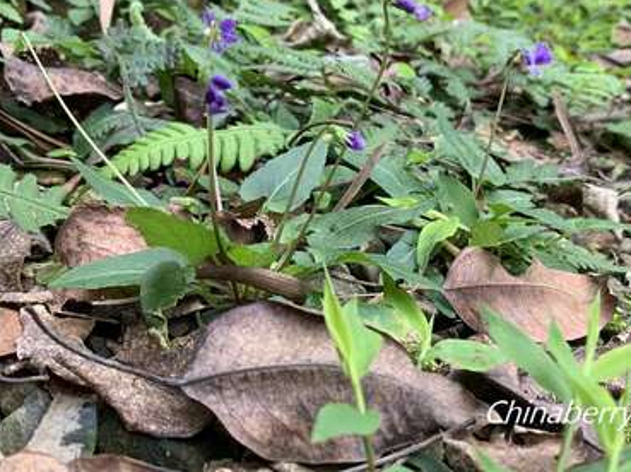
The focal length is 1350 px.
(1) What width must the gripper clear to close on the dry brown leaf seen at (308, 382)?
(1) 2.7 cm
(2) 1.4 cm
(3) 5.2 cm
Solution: 3
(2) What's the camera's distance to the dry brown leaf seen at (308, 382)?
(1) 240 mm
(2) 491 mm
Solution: 2
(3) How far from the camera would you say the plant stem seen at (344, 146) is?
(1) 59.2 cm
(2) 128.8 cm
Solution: 1
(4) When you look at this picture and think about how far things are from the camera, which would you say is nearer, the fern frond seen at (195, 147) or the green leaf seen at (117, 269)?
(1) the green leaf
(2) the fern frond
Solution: 1
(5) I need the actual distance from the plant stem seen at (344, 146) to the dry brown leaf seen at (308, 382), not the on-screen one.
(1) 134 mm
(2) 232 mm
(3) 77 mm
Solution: 1
